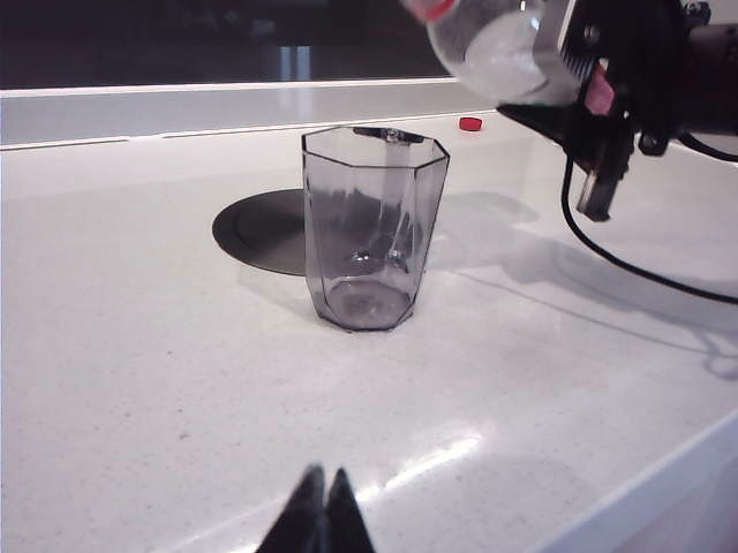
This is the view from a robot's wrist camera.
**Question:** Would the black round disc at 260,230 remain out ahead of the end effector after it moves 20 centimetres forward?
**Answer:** Yes

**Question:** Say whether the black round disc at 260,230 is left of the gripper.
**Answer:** Yes

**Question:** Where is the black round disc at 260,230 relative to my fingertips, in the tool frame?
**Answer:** Left by 8.7 centimetres, down by 8.8 centimetres, forward by 31.2 centimetres

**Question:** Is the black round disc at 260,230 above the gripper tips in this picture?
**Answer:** Yes

